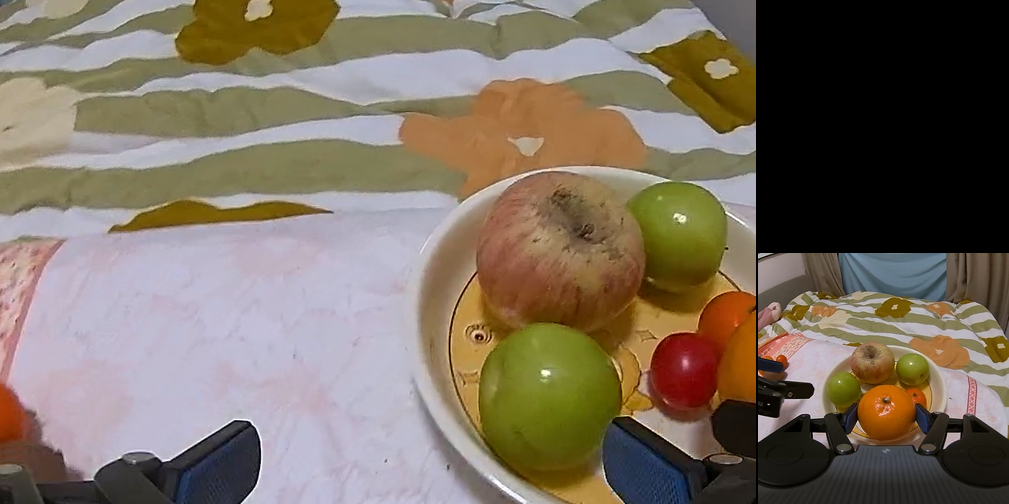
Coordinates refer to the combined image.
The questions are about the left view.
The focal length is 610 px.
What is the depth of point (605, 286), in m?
0.23
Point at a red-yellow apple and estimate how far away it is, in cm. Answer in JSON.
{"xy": [557, 250], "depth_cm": 22.6}
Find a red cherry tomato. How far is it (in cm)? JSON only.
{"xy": [685, 370], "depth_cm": 23.5}
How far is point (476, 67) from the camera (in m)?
0.74
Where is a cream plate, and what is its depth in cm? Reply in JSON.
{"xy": [441, 288], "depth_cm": 27.0}
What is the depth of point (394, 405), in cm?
25.3
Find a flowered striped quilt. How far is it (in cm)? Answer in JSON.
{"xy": [278, 90], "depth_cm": 71.8}
